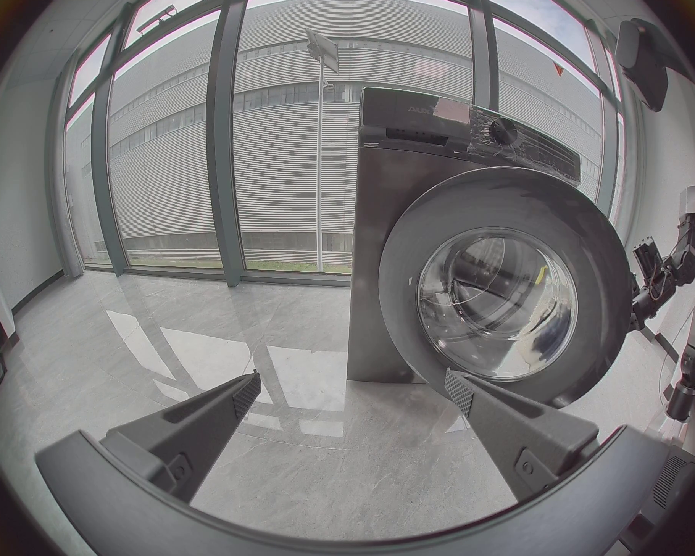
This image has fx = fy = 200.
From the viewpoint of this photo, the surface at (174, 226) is 45.7 in away.
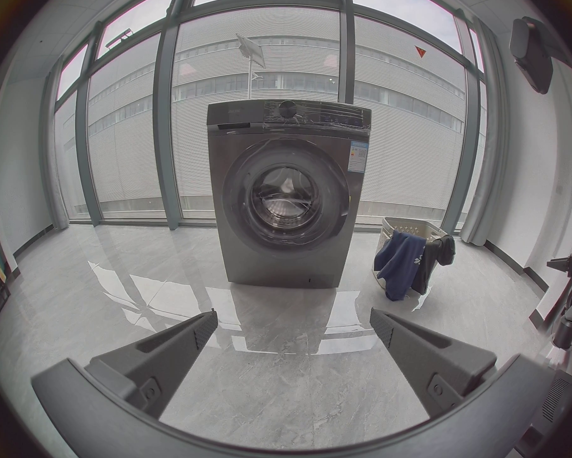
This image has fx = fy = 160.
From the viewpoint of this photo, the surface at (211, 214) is 58.5 in away.
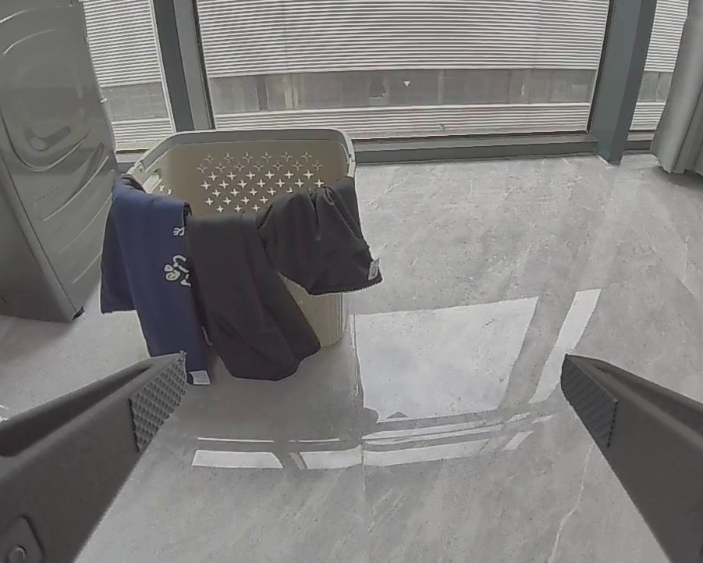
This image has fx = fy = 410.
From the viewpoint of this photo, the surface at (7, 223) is 24.6 in away.
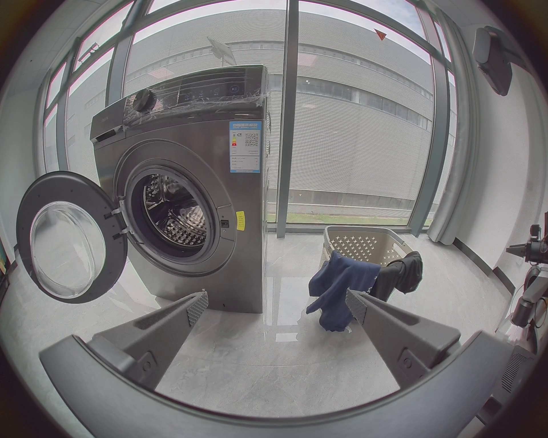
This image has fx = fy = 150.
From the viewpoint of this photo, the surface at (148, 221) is 17.9 in away.
